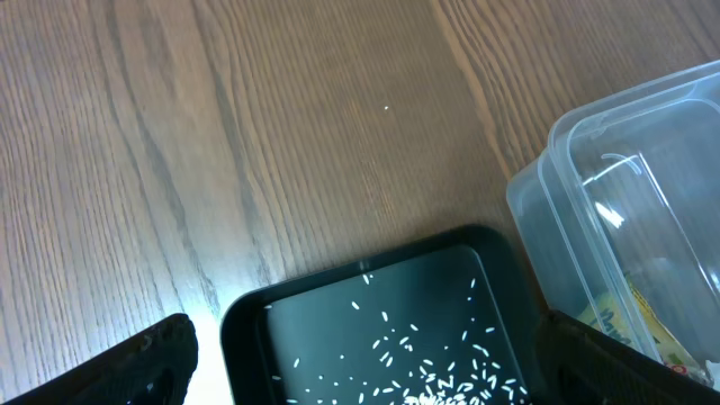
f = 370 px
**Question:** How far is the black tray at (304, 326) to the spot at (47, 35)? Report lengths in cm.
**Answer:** 32.0 centimeters

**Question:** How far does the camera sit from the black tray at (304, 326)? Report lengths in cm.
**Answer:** 25.7 centimeters

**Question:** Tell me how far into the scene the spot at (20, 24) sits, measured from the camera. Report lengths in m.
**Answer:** 0.304 meters

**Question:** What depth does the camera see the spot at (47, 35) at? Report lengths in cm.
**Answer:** 30.2 centimeters

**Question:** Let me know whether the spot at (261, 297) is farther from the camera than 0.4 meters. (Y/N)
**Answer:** N

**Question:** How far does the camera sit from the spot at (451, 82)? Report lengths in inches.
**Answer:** 11.5 inches

